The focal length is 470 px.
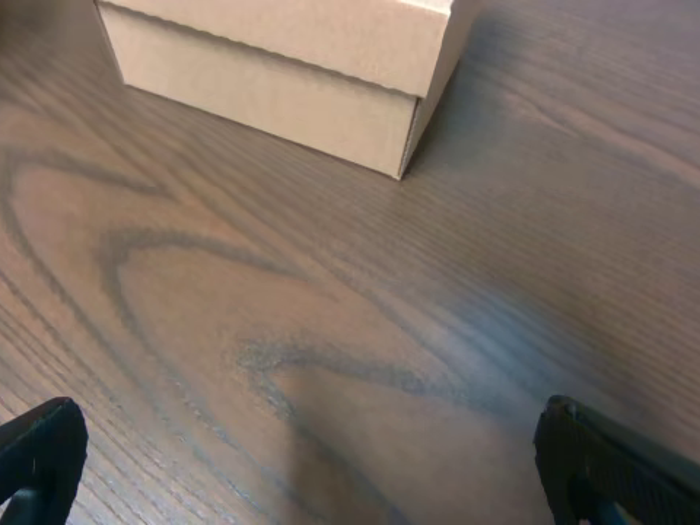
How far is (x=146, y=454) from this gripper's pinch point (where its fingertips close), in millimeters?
120

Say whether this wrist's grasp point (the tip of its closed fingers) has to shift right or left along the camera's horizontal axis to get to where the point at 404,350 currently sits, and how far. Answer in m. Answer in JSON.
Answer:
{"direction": "right", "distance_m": 0.033}

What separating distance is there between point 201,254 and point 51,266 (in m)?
0.074

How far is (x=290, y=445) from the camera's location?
0.189 metres

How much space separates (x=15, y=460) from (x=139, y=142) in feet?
0.754

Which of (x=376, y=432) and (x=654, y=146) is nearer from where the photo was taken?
(x=376, y=432)

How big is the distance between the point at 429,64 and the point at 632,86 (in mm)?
197

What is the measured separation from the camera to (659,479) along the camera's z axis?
68mm

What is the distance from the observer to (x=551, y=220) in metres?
0.260

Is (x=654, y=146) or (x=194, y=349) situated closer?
(x=194, y=349)

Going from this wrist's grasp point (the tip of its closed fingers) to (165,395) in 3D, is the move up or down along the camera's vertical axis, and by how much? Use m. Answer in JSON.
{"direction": "down", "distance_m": 0.022}

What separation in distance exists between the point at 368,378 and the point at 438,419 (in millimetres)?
33

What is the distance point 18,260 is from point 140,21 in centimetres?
14.0

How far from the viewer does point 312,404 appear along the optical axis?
198 mm

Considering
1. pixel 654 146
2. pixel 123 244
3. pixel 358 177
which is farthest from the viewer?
pixel 654 146

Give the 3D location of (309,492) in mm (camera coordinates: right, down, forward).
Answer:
(-16, 88, 181)

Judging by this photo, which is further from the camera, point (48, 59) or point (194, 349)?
point (48, 59)

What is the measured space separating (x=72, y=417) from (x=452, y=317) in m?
0.170

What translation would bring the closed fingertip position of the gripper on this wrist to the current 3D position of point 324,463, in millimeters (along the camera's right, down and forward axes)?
(-1, 45, 92)

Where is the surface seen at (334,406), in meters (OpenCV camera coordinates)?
(-0.007, 0.060, 0.198)

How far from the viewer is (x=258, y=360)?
0.205 meters

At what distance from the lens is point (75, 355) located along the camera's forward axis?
19.8 cm

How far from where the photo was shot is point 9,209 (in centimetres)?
23.5

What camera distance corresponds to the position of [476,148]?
0.930ft

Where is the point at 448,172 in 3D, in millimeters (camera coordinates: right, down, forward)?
(54, -50, 271)

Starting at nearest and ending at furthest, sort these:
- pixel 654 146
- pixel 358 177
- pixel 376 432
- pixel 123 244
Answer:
pixel 376 432 → pixel 123 244 → pixel 358 177 → pixel 654 146

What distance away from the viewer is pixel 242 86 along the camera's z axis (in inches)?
9.93
